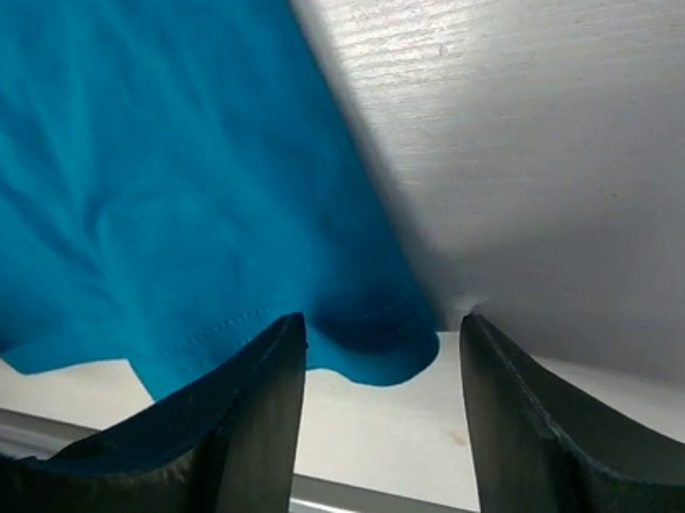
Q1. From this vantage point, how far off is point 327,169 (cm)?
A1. 13.4 centimetres

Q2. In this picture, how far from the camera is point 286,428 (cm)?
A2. 12.0 centimetres

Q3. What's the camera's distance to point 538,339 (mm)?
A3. 143 millimetres

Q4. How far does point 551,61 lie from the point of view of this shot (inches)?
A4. 4.1 inches

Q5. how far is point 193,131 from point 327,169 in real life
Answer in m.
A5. 0.033 metres

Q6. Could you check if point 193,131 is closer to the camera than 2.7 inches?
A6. Nope

